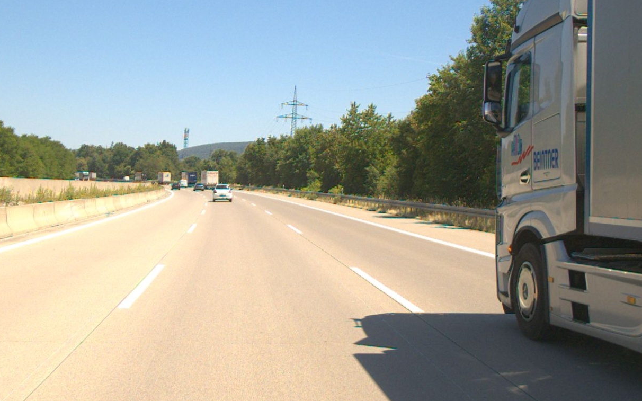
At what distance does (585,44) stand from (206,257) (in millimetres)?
12179

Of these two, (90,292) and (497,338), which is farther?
(90,292)

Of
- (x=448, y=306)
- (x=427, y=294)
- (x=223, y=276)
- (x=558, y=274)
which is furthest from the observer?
(x=223, y=276)

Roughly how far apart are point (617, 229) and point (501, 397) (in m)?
1.72

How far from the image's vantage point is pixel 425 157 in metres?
61.3

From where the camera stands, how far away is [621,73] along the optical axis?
7274 mm

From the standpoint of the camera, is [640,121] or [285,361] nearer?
[640,121]

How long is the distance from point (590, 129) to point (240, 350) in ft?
12.1

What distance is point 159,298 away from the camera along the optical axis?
11.7m

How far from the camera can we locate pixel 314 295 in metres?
12.5

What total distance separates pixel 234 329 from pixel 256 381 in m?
2.39

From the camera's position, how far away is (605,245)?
24.9 feet

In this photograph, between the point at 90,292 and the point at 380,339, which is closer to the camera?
the point at 380,339

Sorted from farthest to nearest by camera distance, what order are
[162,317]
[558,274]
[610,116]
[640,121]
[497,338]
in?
[162,317]
[497,338]
[558,274]
[610,116]
[640,121]

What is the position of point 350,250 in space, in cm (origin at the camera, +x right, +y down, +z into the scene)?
(71, 118, 2122)

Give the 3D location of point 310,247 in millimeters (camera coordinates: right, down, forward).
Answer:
(-287, 1153, 21996)

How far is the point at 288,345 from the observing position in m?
8.53

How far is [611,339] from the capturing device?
7423 millimetres

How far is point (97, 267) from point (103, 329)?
24.0ft

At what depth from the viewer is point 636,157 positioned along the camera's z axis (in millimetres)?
6906

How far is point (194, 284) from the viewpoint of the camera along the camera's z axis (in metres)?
13.5

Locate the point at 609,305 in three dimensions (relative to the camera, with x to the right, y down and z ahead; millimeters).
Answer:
(2440, 847, 7485)

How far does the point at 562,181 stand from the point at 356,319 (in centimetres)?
306
